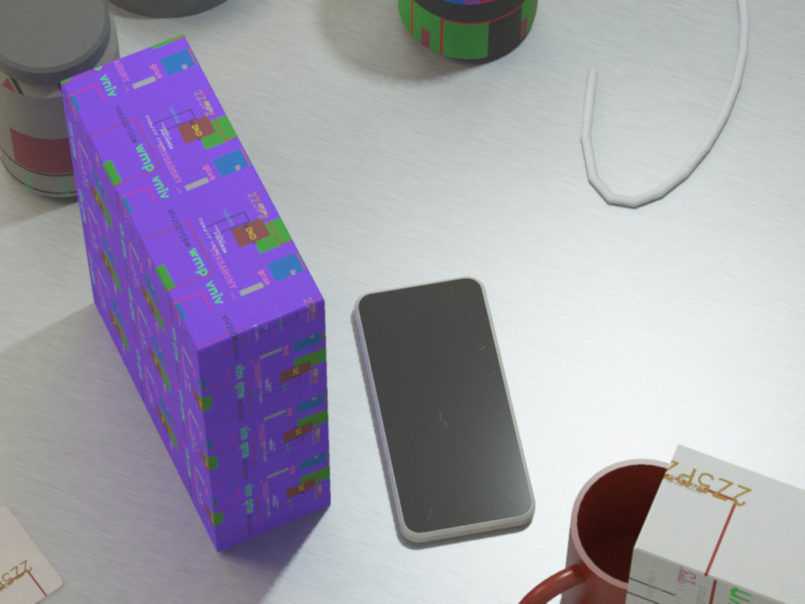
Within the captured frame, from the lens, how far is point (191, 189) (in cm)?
152.1

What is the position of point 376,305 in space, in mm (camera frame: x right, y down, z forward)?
(-13, 2, 1721)

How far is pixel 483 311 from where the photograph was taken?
1720 millimetres

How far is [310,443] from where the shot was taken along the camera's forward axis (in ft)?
5.270

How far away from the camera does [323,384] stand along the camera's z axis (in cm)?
156.1

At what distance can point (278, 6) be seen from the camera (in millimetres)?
1820

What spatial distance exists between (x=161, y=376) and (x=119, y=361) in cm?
10.9

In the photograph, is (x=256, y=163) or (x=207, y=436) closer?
(x=207, y=436)

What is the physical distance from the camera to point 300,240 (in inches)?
68.86

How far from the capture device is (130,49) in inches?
71.10

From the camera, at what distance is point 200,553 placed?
166.2 centimetres

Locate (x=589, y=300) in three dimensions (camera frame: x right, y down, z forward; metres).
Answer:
(0.095, -0.001, 1.732)

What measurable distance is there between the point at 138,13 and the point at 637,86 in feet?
0.886

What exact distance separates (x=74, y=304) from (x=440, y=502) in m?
0.219

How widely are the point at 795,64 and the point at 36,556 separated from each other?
1.589ft

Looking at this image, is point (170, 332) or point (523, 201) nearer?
point (170, 332)

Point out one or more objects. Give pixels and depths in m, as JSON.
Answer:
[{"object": "box", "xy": [202, 291], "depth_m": 1.496}]
